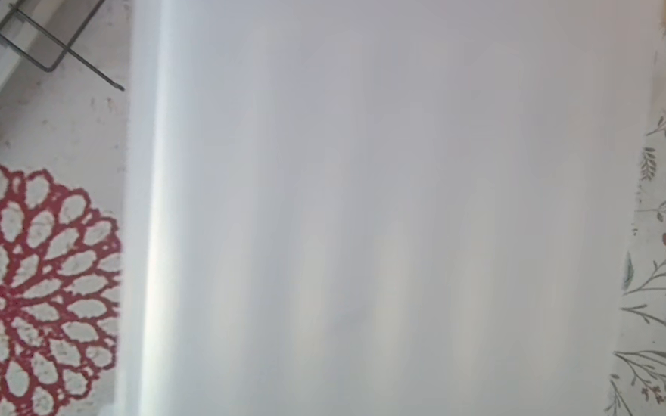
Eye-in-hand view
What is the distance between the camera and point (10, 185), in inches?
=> 15.9 in
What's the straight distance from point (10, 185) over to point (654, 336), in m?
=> 0.470 m
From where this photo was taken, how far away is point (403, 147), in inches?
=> 2.5 in
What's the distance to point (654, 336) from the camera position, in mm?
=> 305 mm
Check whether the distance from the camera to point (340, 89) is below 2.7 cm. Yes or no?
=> no
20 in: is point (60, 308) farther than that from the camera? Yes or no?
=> no
